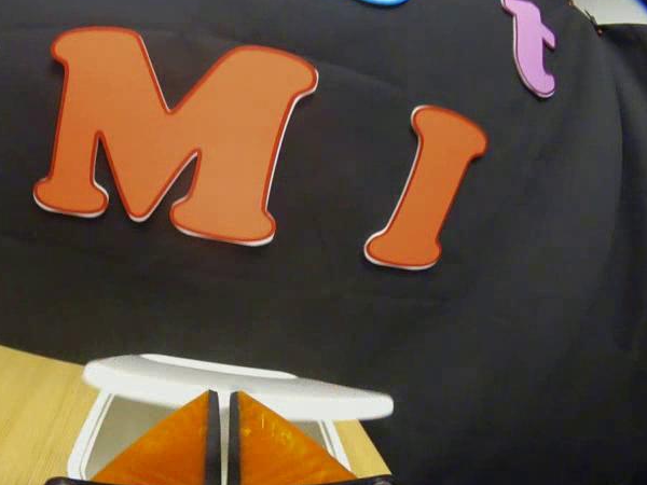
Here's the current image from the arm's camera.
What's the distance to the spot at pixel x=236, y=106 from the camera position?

The depth is 42.9cm.

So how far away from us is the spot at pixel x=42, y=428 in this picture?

It's 34.6cm away.

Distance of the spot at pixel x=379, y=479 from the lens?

It's about 7.3cm away.

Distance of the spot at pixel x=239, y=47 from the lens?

Somewhere near 40.2cm.

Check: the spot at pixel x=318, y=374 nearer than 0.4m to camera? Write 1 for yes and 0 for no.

0

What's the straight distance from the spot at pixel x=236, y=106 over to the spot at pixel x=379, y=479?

47.3cm or so.

